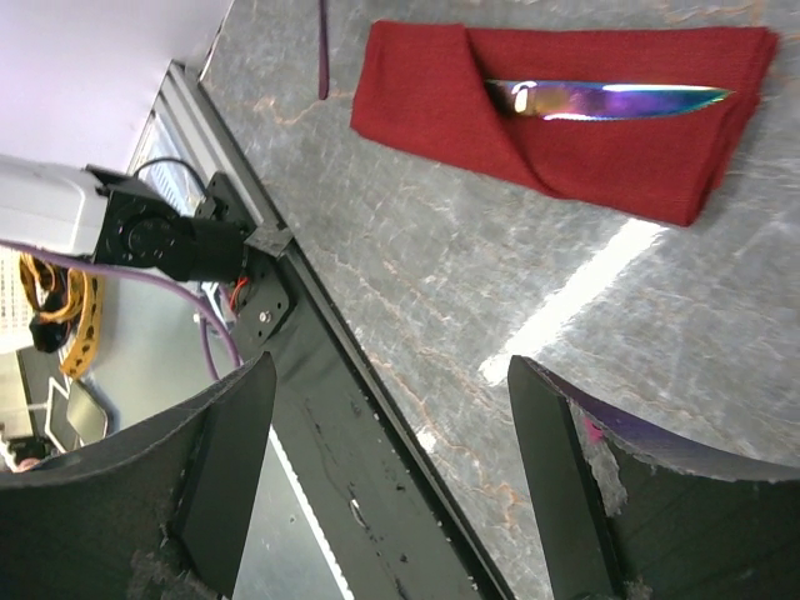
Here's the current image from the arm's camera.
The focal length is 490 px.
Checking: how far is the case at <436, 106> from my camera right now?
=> 31.8 centimetres, roughly.
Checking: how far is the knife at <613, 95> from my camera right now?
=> 25.6 centimetres, roughly.
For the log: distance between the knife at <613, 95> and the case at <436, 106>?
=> I get 10.9 centimetres.
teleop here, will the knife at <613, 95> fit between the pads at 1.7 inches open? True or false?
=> true
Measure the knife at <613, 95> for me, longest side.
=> I'd say 12.0 centimetres.
